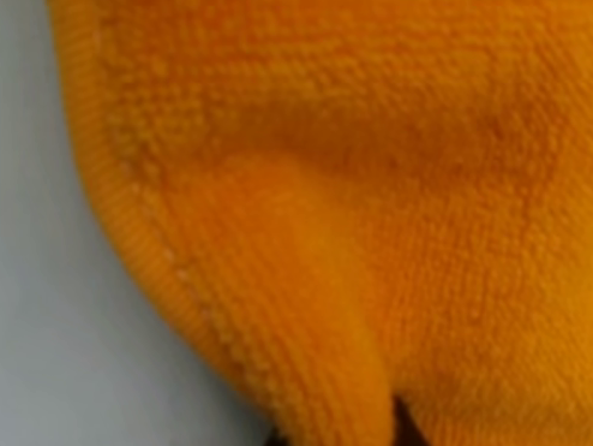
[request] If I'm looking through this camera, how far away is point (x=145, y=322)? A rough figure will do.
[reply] approx. 0.11 m
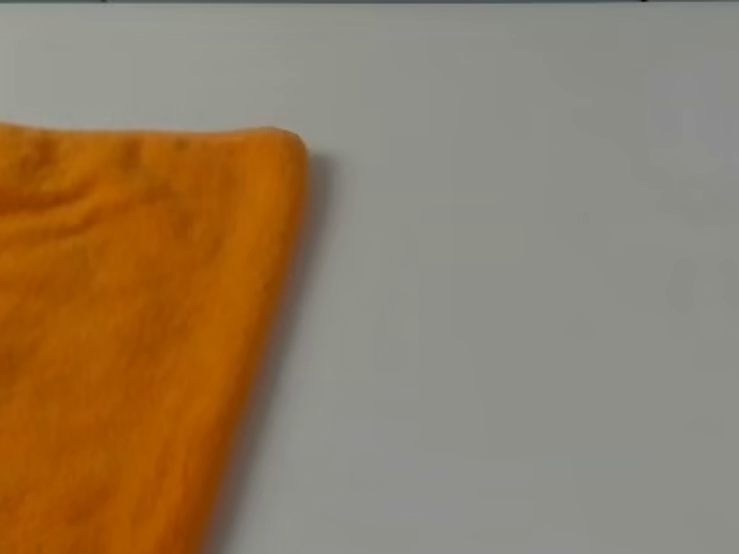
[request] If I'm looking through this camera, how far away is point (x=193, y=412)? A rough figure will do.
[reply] approx. 0.45 m
